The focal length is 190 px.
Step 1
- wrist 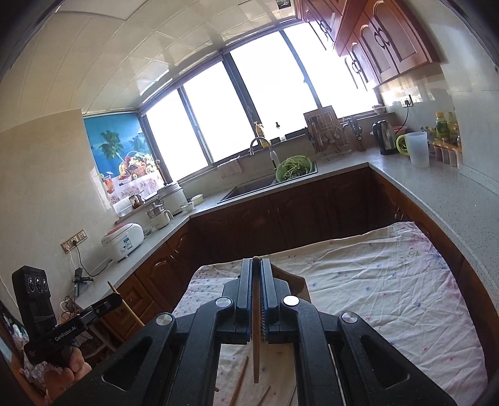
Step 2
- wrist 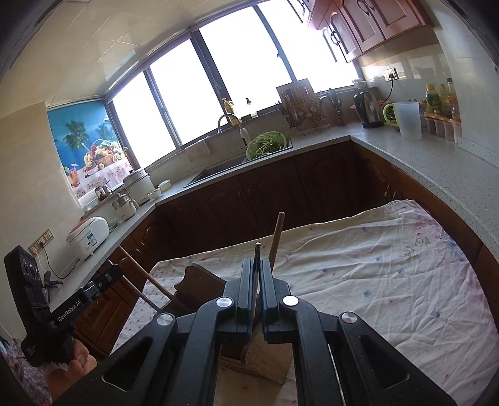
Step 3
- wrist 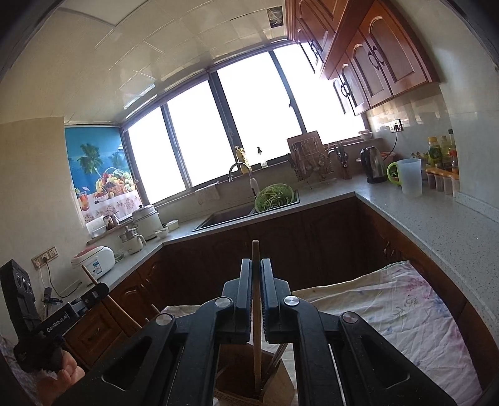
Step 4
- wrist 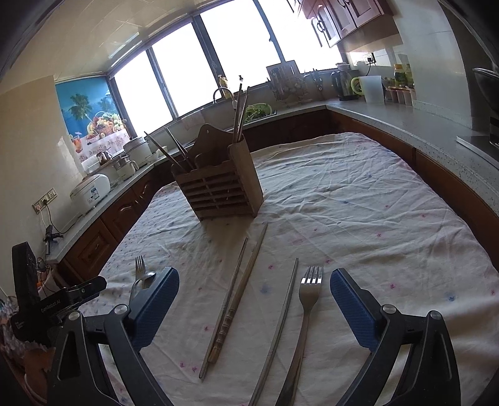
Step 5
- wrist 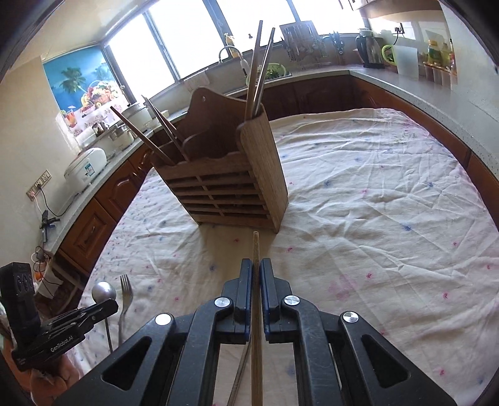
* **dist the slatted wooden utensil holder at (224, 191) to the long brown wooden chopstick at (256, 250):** 0.10 m.
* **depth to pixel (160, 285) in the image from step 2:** 0.22 m.
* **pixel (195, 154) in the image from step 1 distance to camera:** 2.12 m.
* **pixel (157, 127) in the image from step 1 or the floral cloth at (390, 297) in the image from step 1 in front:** The floral cloth at (390, 297) in the image from step 1.
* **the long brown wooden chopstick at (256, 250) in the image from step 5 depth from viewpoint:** 0.14 m.
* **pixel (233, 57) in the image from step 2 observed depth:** 1.33 m.
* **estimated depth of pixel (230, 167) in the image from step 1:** 1.85 m.
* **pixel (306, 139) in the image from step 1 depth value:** 1.55 m.
